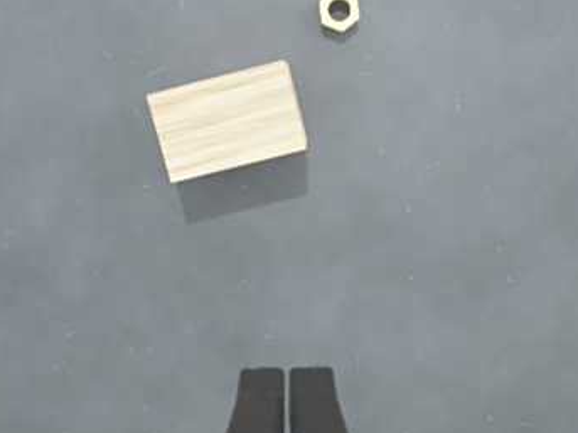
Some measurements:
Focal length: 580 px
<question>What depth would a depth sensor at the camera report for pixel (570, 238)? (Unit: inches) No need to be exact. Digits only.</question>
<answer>13</answer>
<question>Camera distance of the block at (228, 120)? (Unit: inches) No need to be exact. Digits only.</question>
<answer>11</answer>
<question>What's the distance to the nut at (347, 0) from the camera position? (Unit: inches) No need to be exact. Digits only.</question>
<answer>12</answer>
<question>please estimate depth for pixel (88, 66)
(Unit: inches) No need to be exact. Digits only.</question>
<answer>13</answer>
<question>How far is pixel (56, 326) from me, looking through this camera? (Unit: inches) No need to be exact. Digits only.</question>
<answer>14</answer>
